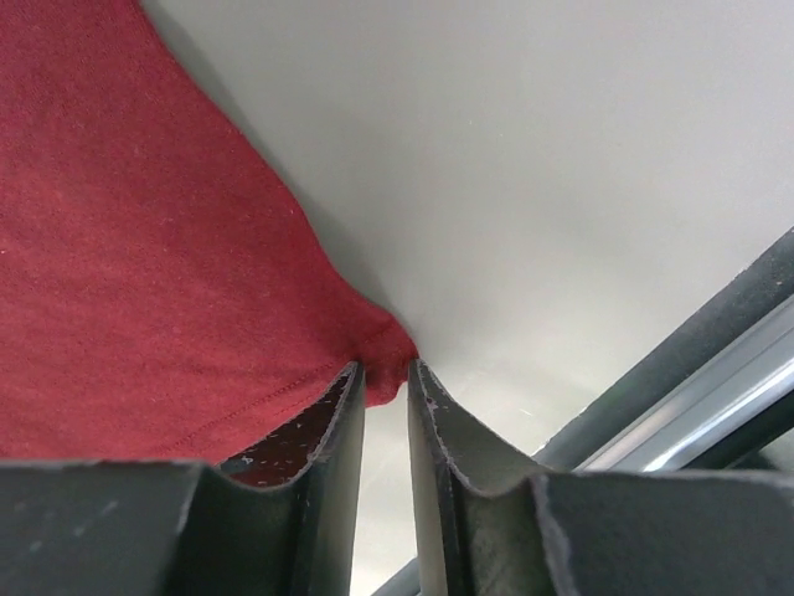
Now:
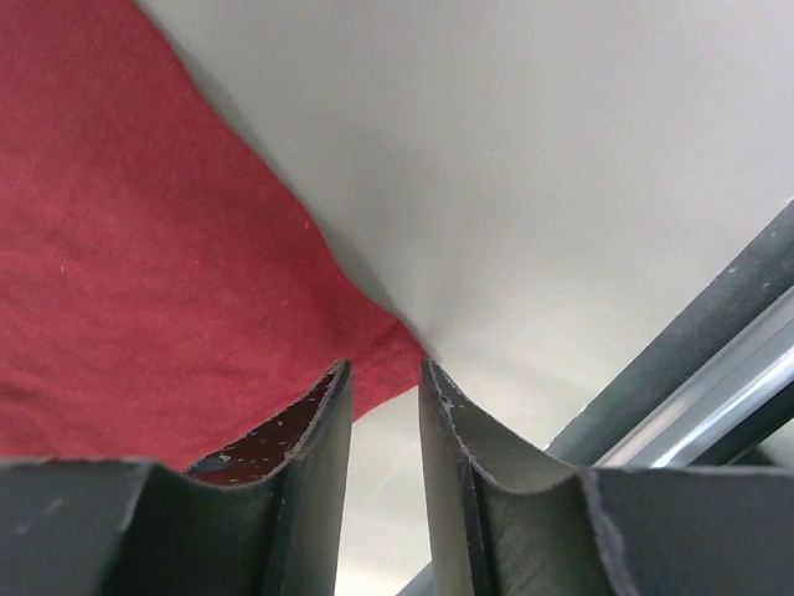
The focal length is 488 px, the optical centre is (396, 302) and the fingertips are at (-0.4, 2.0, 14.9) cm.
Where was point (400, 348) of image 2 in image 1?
[393, 346]
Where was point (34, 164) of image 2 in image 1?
out of view
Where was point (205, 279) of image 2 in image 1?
[173, 268]
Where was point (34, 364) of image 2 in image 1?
out of view
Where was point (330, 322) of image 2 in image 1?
[317, 317]
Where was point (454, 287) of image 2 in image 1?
[456, 283]
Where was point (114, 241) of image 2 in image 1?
[65, 221]
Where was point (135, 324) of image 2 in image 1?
[93, 316]
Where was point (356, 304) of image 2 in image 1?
[347, 299]
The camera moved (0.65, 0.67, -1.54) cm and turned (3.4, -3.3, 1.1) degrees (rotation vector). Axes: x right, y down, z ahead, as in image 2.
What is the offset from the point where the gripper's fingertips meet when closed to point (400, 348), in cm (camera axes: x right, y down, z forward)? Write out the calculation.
Match in image 1: (393, 346)
Lens distortion: small
With the camera's turn undone = (393, 346) rotated by (-3.4, 3.3, -1.1) degrees = (422, 375)
Disparity in y = 375 − 348 = 27 px
Pixels from centre = 375 − 302 = 73 px
Depth = (focal length × move down − pixels from centre × move ahead) ÷ disparity = (488 × 0.67 − 73 × (-1.54)) ÷ 27 = (326.96 − (-112.42)) ÷ 27 = 439.38 ÷ 27 = 16.3 cm
Right of the camera = (x − centre x) × depth ÷ focal length = (400 − 396) × 16.3 ÷ 488 = 0.1 cm
Down from the camera = (y − centre y) × depth ÷ focal length = (348 − 302) × 16.3 ÷ 488 = 1.5 cm
From the fingertips = (right, down, depth) − fingertips = (0.1, 1.5, 16.3) − (-0.4, 2.0, 14.9) = (0.5, -0.5, 1.4) cm
Between the fingers? maybe
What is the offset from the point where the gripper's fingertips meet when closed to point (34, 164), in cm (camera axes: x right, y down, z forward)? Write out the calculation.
Match in image 1: out of view, so can't triangulate
Depth by eye ≈ 13.4 cm
Right of the camera ≈ -10.1 cm
Down from the camera ≈ -3.8 cm
From the fingertips = (right, down, depth) − fingertips = (-10.1, -3.8, 13.4) − (-0.4, 2.0, 14.9) = (-9.7, -5.8, -1.5) cm
Between the fingers? no
